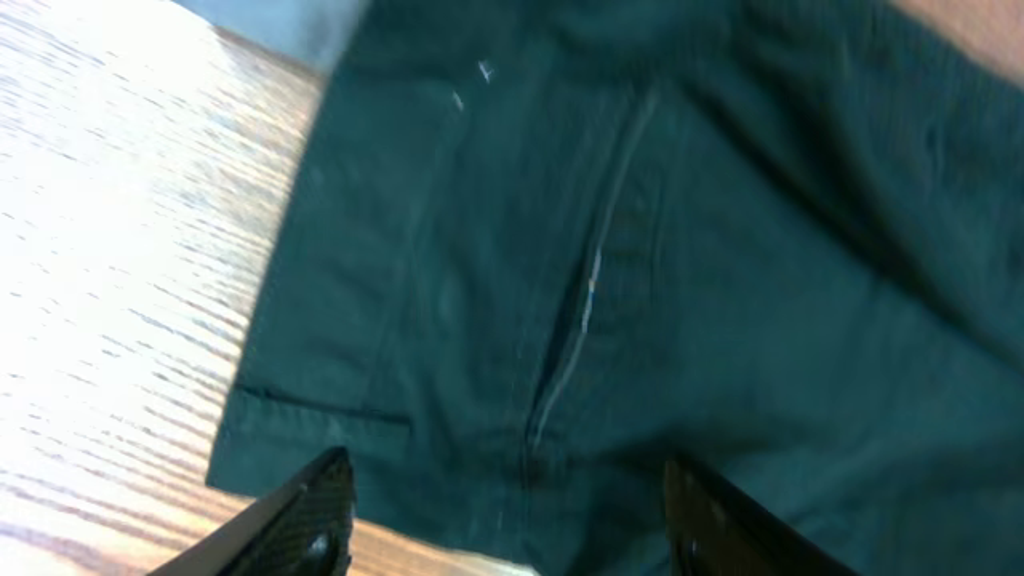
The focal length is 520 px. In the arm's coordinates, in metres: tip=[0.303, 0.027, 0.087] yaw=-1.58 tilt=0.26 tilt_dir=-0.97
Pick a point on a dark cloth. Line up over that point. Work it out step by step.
Dark cloth: pixel (640, 288)
Going straight down, the gripper lands at: (451, 300)
Error right in the image ≈ 0.075 m
Error up in the image ≈ 0.000 m
Image right, in the arm's axes = (cos(yaw), sin(yaw)) = (cos(-1.58), sin(-1.58)) = (-0.009, -1.000)
Image up, in the arm's axes = (-sin(yaw), cos(yaw)) = (1.000, -0.009)
Move = error right · image right + error up · image up = 0.075 · (-0.009, -1.000) + 0.000 · (1.000, -0.009) = (-0.001, -0.075) m
New position = tip + move = (0.303, 0.027) + (-0.001, -0.075) = (0.302, -0.048) m
Distance to move = √((-0.001)² + (-0.075)²) = 0.075 m
Lined up before moving (within 0.02 m)? 0.075 ≥ 0.02, so no
